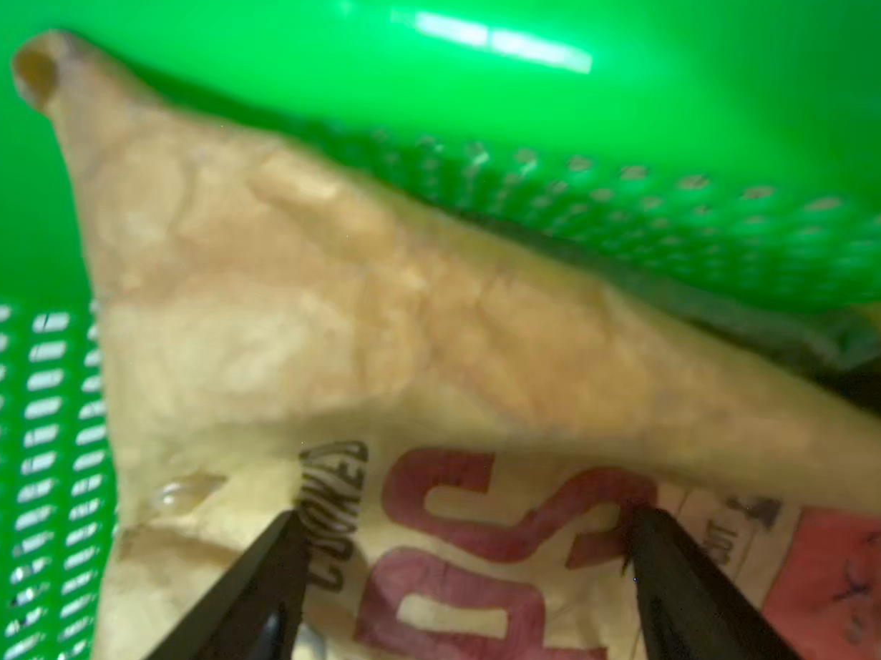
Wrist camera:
[request] Please estimate the fingertips' distance from the tan CHIPS bag @ column 466, row 588. [millimeters]
[reply] ~14 millimetres
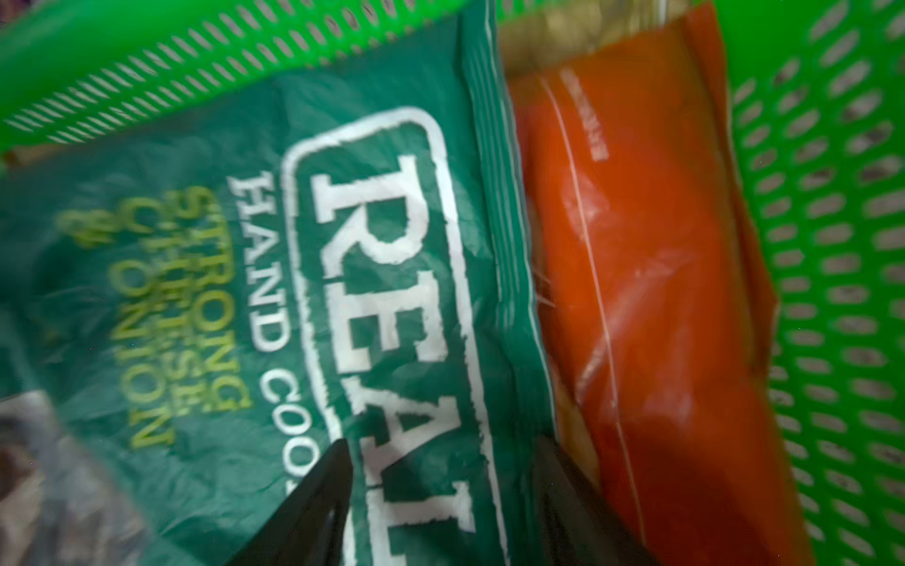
[request] Please estimate the fingertips' distance from the orange bag @ column 661, row 293. [millimeters]
[reply] ~75 millimetres
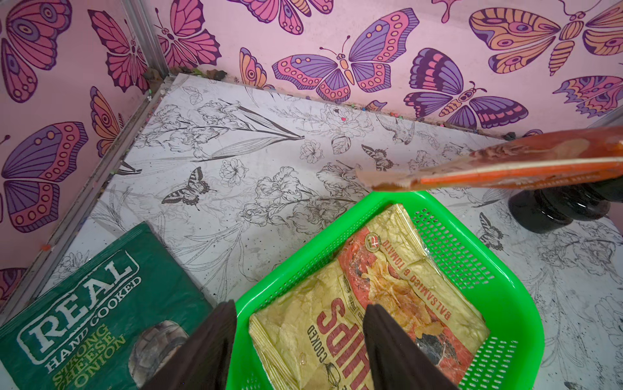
[request] Please estimate the fingertips' distance from the basket @ column 498, row 270. [millimeters]
[reply] ~350 millimetres
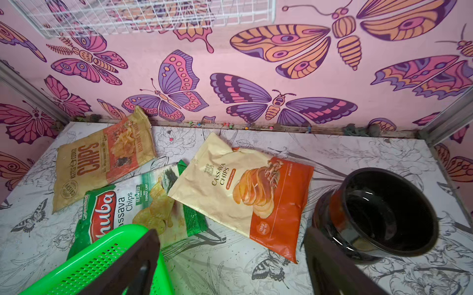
[request] Please estimate the fingertips' distance from the cream-and-orange bag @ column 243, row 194. [millimeters]
[reply] ~294 millimetres
